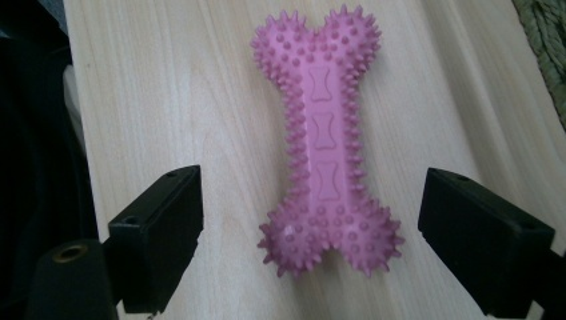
Which of pixel (363, 55) and pixel (410, 56) is the camera farther from?
Pixel (410, 56) sits farther back.
Roughly how far is pixel (363, 55) from pixel (446, 195) in the actual scene?
I'd say 7.4 cm.
Which is nearest the camera out of pixel (63, 254) and pixel (234, 228)?
Looks like pixel (63, 254).
I'd like the distance from the camera to pixel (362, 103).
14.9 cm or so.
If I'm looking through this camera, how far away is pixel (446, 195)?
About 8.3 cm from the camera.
How far into the scene is pixel (397, 163), counting from the camera?
It's about 14.3 cm away.
